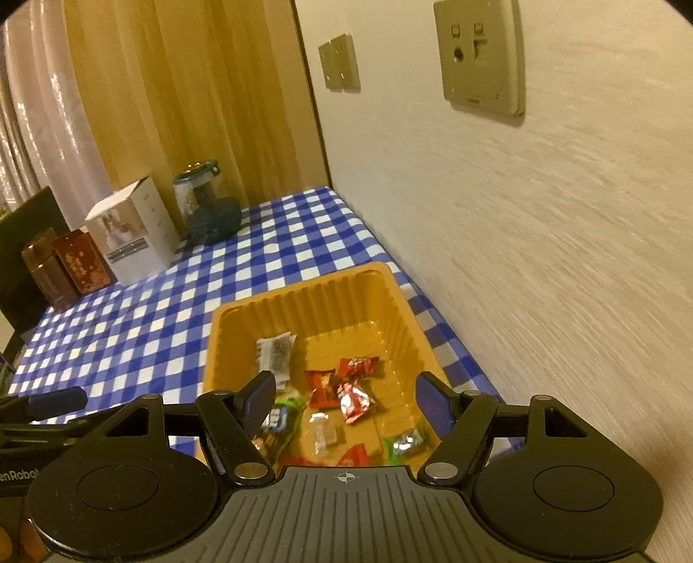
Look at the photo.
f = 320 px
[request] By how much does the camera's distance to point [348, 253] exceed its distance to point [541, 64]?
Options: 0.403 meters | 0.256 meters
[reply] 0.403 meters
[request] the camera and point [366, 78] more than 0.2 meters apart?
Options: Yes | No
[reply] Yes
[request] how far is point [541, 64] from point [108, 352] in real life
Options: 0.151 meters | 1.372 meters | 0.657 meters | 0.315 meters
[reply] 0.657 meters
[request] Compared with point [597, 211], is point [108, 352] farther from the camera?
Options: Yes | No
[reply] Yes
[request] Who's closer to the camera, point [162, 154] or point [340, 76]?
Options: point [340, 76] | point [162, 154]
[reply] point [340, 76]
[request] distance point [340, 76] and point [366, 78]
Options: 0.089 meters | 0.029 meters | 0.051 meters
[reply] 0.089 meters
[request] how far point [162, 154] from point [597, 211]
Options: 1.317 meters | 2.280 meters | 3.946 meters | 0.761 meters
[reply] 0.761 meters
